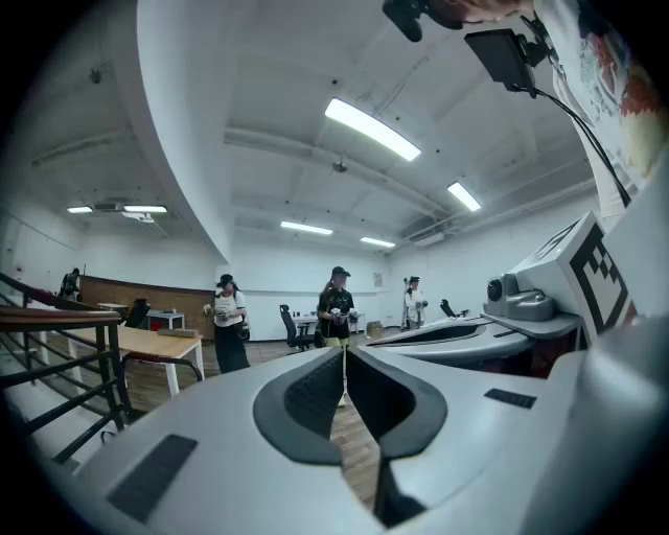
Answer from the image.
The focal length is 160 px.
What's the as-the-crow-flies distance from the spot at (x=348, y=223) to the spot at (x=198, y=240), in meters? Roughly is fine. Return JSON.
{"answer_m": 4.21}
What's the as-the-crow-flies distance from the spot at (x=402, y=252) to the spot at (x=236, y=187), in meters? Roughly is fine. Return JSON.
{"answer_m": 5.57}
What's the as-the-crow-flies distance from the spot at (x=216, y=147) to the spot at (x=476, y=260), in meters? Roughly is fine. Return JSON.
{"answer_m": 5.80}
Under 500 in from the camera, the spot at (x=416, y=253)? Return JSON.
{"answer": true}
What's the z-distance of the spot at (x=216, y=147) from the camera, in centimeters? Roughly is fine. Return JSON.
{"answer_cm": 149}
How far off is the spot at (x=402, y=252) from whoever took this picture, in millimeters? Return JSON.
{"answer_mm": 5769}
